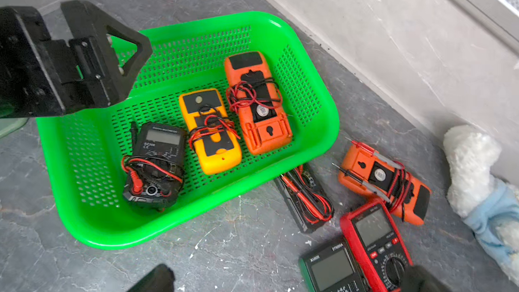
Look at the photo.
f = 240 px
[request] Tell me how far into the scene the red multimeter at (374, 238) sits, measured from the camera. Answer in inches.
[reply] 15.2
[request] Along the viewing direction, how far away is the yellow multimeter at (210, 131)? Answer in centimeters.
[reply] 37.9
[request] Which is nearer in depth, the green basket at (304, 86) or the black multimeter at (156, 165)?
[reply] black multimeter
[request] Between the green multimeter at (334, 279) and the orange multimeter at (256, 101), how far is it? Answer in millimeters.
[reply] 289
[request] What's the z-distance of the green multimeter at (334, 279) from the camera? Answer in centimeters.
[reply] 36.7
